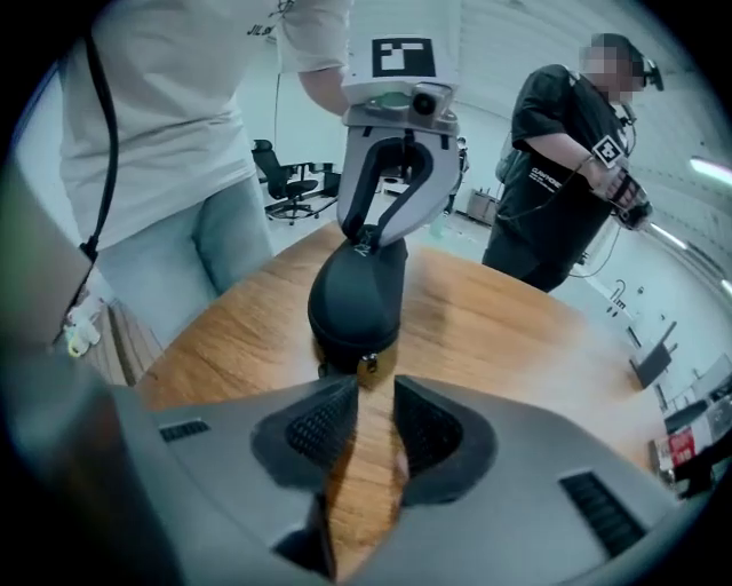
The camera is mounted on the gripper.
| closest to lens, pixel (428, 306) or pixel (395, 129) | pixel (395, 129) |
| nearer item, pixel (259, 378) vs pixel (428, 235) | pixel (259, 378) |
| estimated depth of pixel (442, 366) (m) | 0.131 |
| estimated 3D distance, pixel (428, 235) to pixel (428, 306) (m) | 2.638 |
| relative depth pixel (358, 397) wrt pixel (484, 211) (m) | -3.095 |
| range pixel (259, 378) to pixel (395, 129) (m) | 0.225 |
